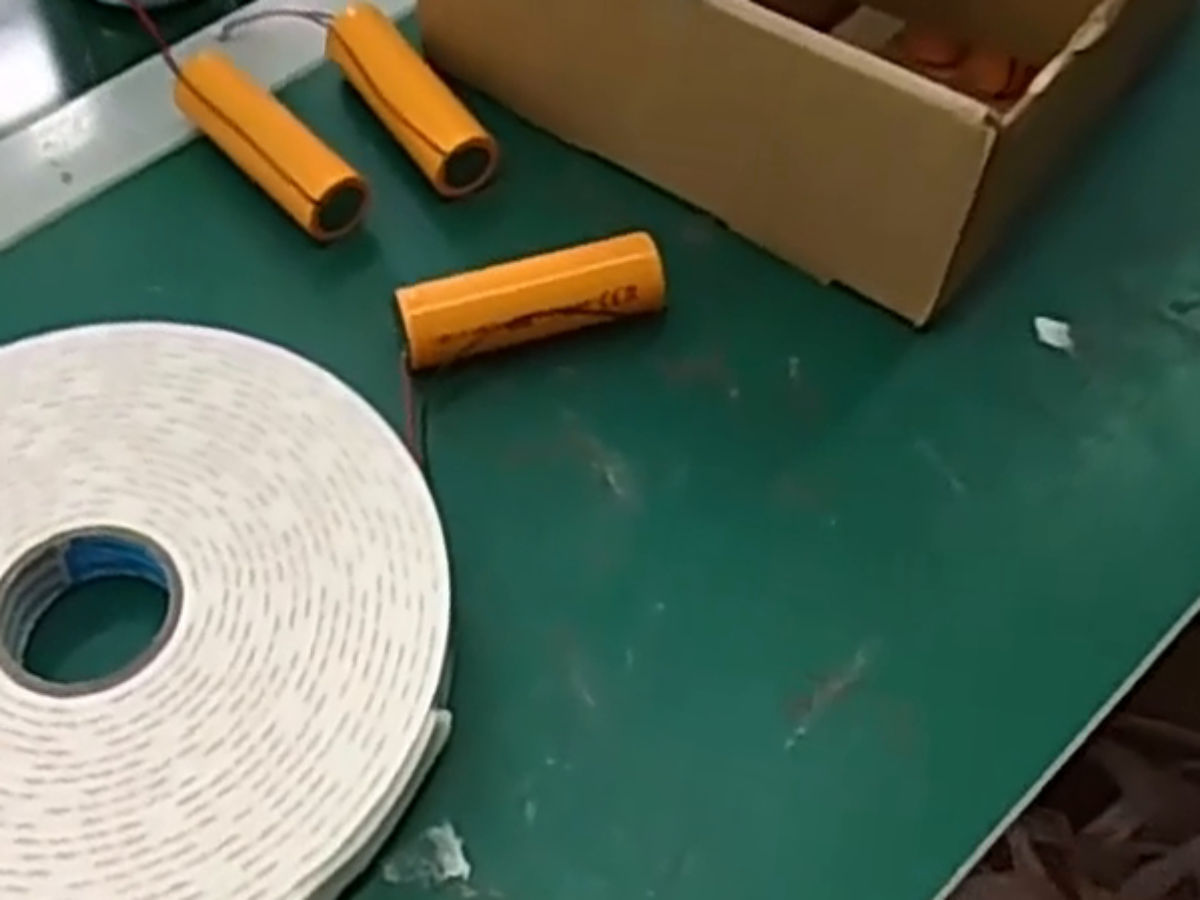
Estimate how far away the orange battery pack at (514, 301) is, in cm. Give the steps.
Opposite edges: (403, 330), (664, 266)
True size ~ 7.2 cm
Size in the image = sqrt((664 - 403)**2 + (330 - 266)**2) = 269 px
Focal length ~ 1390 px
Distance from the camera = focal length * true size / size in the image = 1390 * 7.2 / 269 = 37.2 cm
